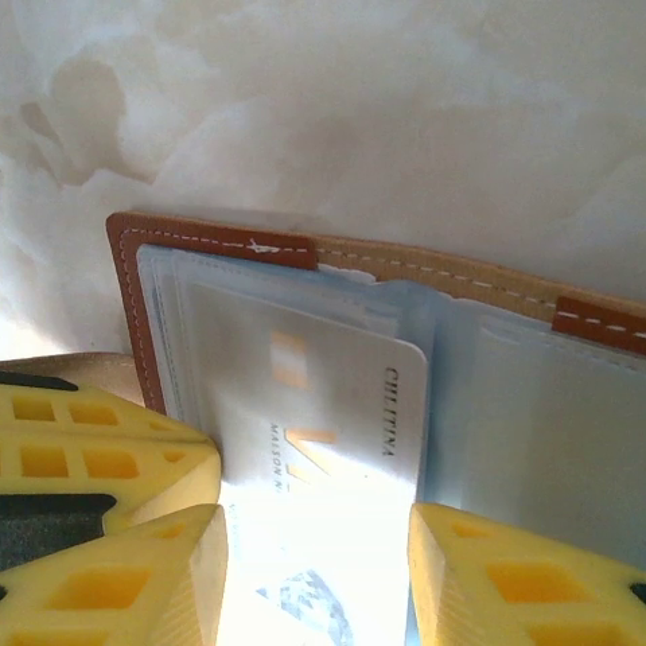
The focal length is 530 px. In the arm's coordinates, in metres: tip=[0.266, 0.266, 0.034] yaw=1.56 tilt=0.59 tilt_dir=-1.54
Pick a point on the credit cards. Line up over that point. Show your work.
Credit cards: pixel (302, 390)
Where the gripper would land: (353, 487)
Error right in the picture ≈ -0.013 m
Error up in the picture ≈ 0.016 m
Picture right, in the arm's axes = (cos(yaw), sin(yaw)) = (cos(1.56), sin(1.56)) = (0.011, 1.000)
Picture up, in the arm's axes = (-sin(yaw), cos(yaw)) = (-1.000, 0.011)
Move = error right · picture right + error up · picture up = -0.013 · (0.011, 1.000) + 0.016 · (-1.000, 0.011) = (-0.016, -0.013) m
Goal = tip + move = (0.266, 0.266) + (-0.016, -0.013) = (0.250, 0.253) m
Distance to move = √((-0.016)² + (-0.013)²) = 0.021 m
Lined up to begin with (within 0.02 m)? 0.021 ≥ 0.02, so no
